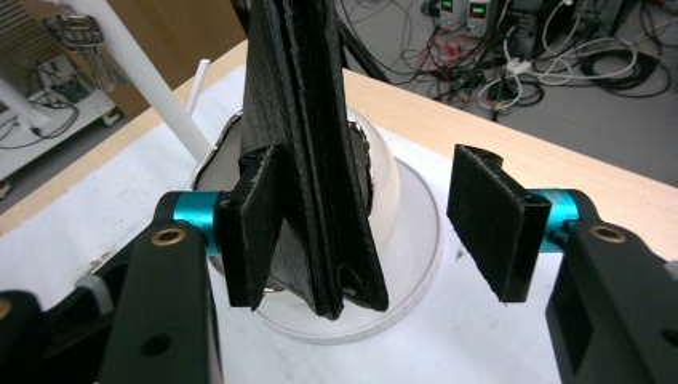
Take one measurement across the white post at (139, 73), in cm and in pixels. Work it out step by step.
Actual size ≈ 2.0 cm
Edge pixels: (131, 81), (151, 63)
Apparent size = √((151 - 131)² + (81 - 63)²) = 27 px
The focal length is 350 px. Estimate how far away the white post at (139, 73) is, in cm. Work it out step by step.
Depth = focal length · actual size / apparent size = 350 · 2.0 / 27 = 25.9 cm
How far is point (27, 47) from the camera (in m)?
1.801
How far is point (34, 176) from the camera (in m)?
1.629
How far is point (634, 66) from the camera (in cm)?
117.4
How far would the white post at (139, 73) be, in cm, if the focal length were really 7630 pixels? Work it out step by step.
Depth = focal length · actual size / apparent size = 7630 · 2.0 / 27 = 565.2 cm
